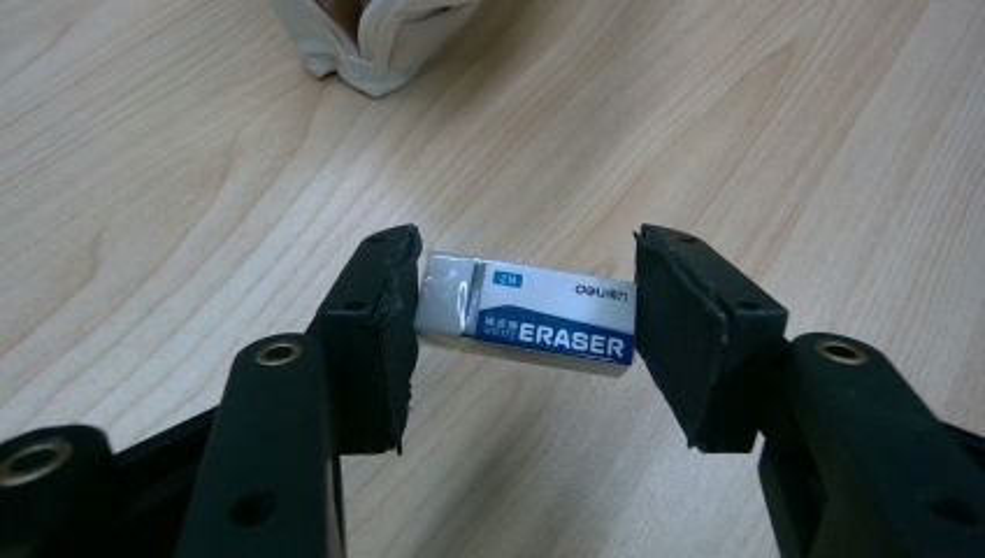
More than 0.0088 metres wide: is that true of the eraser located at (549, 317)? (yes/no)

yes

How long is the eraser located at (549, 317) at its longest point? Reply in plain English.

Approximately 0.044 metres.

